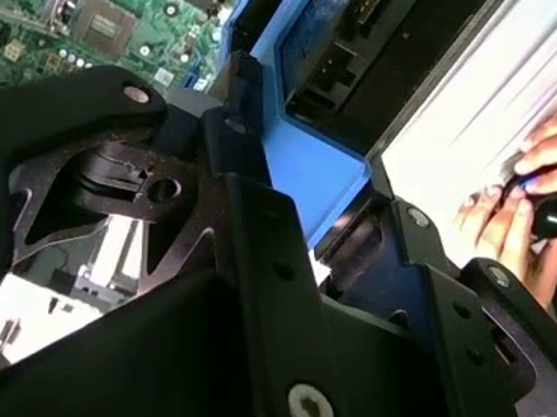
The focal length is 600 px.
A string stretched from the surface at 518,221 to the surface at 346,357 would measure 44.4 cm.
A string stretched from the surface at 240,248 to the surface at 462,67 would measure 43.7 cm.
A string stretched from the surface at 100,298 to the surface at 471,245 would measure 31.3 cm.
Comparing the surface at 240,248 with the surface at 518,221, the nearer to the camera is the surface at 240,248.
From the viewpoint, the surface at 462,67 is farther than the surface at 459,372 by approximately 39.0 cm.
